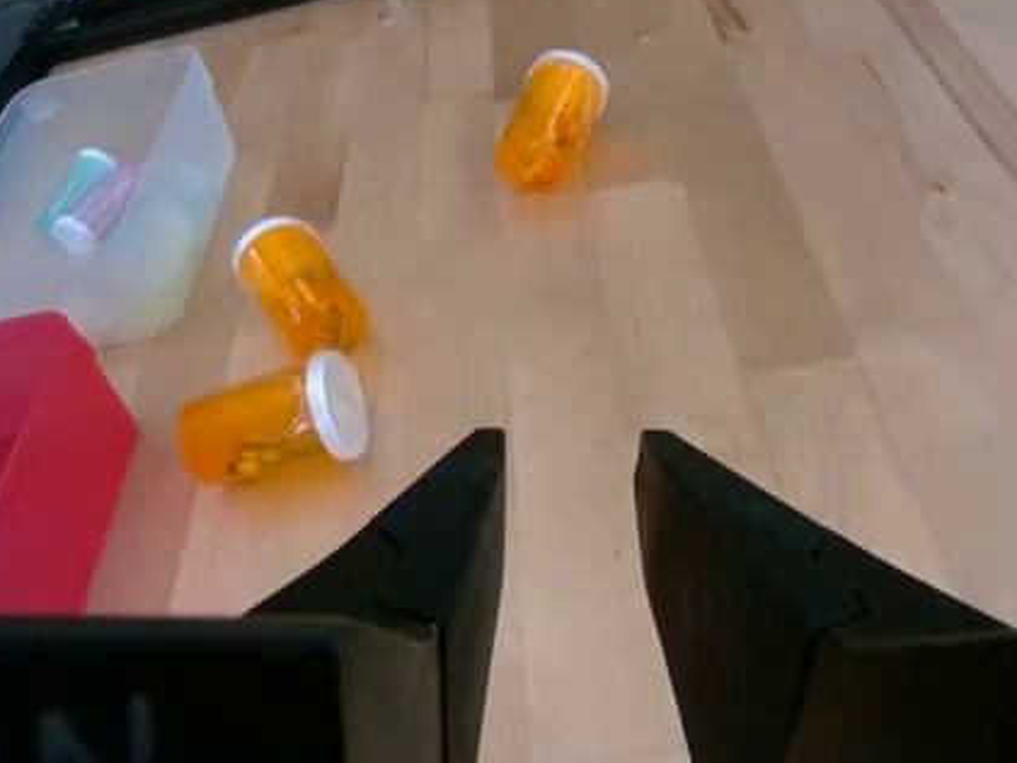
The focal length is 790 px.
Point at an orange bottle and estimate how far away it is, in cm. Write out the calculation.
Position in the image: (286, 270)
Endpoints: (258, 226), (341, 351)
Span in pixels = √((341 − 258)² + (351 − 226)²) = 150 px
Physical span ≈ 7.5 cm
Depth = focal length × physical span / span in pixels = 790 × 7.5 / 150 = 39.5 cm
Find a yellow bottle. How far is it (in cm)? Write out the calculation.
Position in the image: (560, 105)
Endpoints: (525, 189), (581, 53)
Span in pixels = √((581 − 525)² + (189 − 53)²) = 147 px
Physical span ≈ 8.0 cm
Depth = focal length × physical span / span in pixels = 790 × 8.0 / 147 = 43.0 cm
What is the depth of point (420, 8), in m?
0.611
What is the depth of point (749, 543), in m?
0.071
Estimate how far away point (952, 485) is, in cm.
27.4
